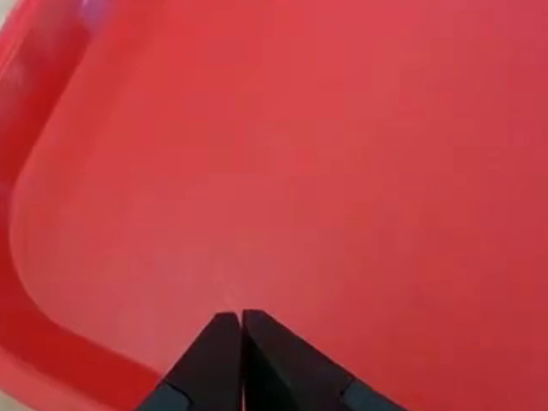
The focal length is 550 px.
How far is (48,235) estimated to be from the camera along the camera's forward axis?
0.17 meters

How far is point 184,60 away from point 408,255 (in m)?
0.10

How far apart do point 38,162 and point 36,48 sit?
0.123ft

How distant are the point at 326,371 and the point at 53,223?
0.410 ft

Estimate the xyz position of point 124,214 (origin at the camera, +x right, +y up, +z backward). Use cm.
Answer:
(-4.9, -0.3, -17.4)

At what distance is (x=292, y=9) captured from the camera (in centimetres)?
19.8

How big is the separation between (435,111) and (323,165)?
39 millimetres

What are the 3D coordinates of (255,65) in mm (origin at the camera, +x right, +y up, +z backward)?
(-7, 47, -191)

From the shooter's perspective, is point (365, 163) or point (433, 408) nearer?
point (433, 408)

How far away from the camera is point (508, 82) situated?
185mm

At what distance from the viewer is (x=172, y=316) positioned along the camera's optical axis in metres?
0.16

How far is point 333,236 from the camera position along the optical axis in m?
0.17

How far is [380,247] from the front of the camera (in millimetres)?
169

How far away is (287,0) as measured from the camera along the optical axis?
199 millimetres

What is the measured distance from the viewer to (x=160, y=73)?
19.1cm

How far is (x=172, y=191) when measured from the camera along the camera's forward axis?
0.18 metres

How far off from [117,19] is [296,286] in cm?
11.7

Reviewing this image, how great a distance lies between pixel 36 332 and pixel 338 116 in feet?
0.38

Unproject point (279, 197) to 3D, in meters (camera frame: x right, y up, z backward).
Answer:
(0.001, 0.002, -0.175)

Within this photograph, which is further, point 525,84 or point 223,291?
point 525,84

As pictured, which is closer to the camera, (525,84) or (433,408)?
(433,408)
